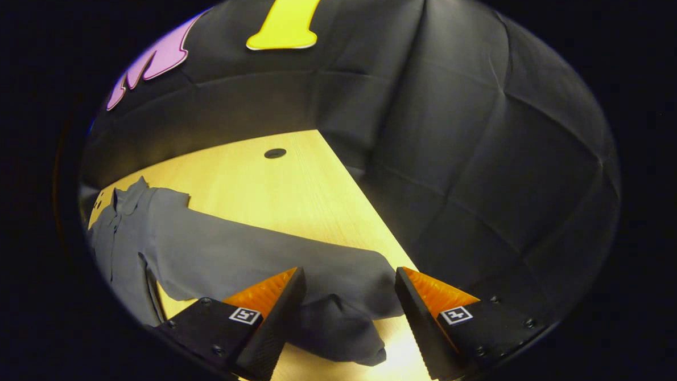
more distant: the point at [249, 210] or the point at [413, 168]: The point at [413, 168]
measured distance the point at [420, 116] to the point at [450, 102]: 96 mm
distance from camera to the point at [408, 71]: 382 mm
